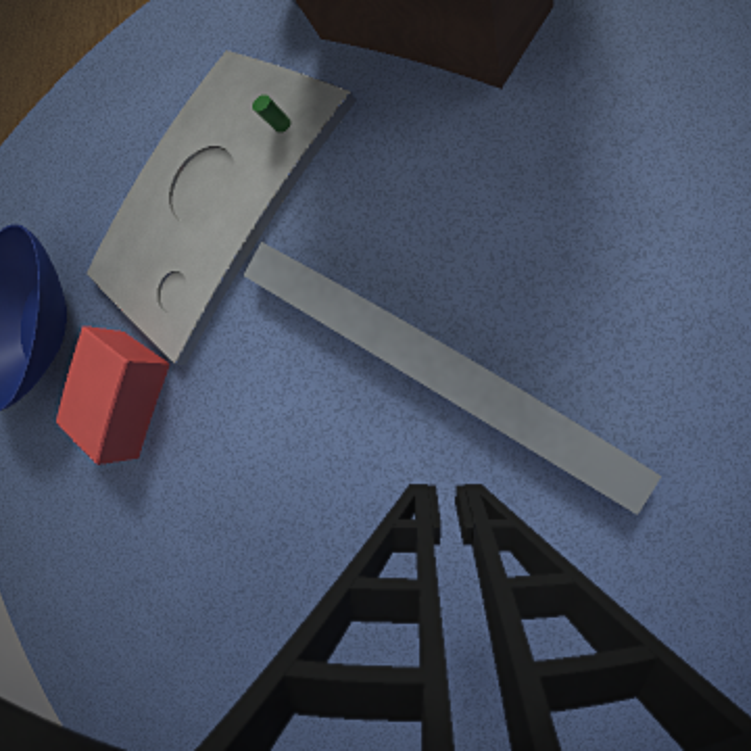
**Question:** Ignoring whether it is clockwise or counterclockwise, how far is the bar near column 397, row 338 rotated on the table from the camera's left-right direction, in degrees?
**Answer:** 31 deg.

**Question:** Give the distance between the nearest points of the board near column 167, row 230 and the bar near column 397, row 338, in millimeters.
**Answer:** 14 mm.

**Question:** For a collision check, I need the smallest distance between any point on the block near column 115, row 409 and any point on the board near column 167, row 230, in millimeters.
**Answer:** 6 mm.

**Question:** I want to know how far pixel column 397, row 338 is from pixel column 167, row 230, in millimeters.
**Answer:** 159 mm.

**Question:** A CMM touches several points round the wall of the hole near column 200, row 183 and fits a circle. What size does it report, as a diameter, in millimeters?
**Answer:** 50 mm.

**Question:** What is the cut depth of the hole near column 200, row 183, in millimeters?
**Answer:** 3 mm.

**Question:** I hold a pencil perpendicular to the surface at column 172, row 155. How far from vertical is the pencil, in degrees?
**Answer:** 1 deg.

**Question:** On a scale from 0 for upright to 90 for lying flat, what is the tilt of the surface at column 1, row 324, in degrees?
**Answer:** 41 deg.

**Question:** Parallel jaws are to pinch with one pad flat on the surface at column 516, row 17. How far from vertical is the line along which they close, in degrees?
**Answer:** 90 deg.

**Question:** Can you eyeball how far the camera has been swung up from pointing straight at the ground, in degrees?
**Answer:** 17 deg.

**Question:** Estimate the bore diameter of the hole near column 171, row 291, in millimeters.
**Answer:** 24 mm.

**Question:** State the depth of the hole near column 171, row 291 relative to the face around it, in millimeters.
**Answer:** 3 mm.

